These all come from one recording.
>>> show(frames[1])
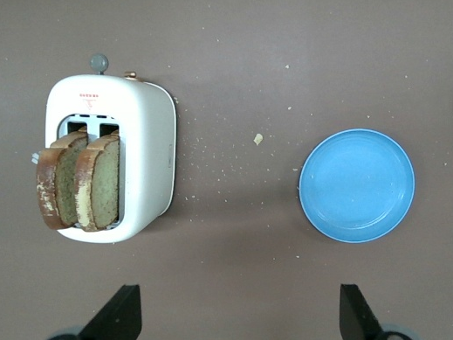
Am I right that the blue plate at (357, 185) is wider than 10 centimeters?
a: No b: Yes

b

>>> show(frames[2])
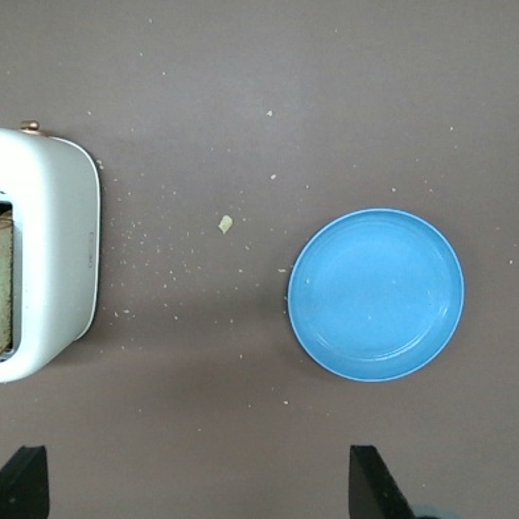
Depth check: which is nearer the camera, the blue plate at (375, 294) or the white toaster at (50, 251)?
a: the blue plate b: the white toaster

b

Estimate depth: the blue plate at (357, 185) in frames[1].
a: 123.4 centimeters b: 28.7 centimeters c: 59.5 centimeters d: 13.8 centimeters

c

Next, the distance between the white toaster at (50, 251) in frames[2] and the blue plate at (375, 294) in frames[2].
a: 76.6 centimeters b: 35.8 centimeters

b

